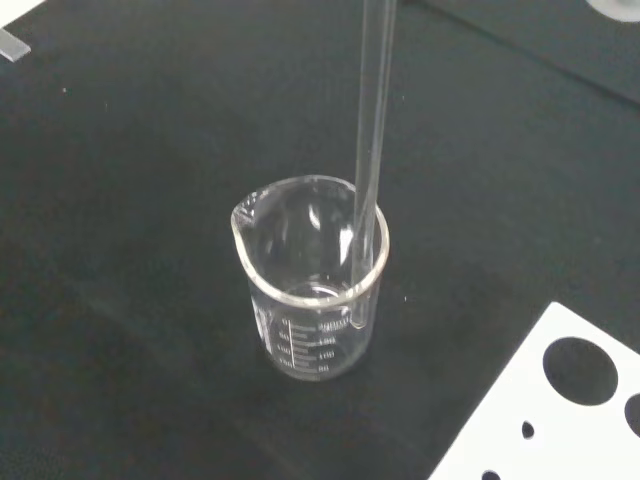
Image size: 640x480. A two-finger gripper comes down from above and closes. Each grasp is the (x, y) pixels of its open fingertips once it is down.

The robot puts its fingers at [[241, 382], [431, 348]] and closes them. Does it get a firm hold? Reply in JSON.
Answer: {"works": false, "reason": "slips"}

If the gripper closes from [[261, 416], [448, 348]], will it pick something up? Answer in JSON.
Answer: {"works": false, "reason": "misses"}

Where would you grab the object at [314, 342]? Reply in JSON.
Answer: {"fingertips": [[214, 270], [402, 266]]}

